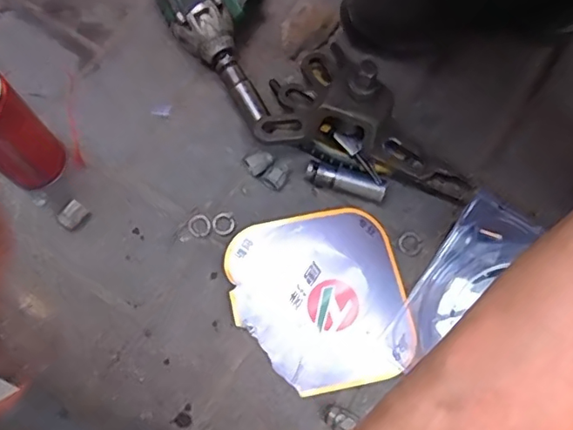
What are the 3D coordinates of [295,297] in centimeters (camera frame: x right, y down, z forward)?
(0.9, 7.7, 52.7)

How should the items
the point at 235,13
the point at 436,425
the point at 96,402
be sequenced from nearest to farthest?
the point at 436,425, the point at 96,402, the point at 235,13

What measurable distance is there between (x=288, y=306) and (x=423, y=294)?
0.124 m

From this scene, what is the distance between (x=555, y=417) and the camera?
8.92 inches

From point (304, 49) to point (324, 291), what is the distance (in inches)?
10.09

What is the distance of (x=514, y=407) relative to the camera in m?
0.232

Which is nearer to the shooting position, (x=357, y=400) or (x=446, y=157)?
(x=357, y=400)

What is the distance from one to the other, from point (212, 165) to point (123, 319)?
17.0 centimetres

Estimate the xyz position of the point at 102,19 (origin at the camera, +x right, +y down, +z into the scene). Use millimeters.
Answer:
(-197, -209, 600)

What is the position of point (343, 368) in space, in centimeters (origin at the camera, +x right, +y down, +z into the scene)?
(5.2, 14.0, 51.3)

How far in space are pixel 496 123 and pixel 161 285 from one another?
14.62 inches

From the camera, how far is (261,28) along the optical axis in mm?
598

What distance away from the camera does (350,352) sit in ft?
1.692

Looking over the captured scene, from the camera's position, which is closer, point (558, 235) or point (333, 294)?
point (558, 235)

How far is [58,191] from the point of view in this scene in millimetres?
550

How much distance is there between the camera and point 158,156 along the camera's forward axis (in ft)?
1.833

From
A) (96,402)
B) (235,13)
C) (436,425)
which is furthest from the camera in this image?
(235,13)

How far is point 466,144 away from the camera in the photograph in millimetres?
564

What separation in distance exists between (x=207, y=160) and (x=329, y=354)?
8.77 inches

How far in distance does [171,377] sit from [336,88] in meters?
0.301

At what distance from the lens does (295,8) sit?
60.2 centimetres

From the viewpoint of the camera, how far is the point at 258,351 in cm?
52.0

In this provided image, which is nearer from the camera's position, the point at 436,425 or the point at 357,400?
the point at 436,425
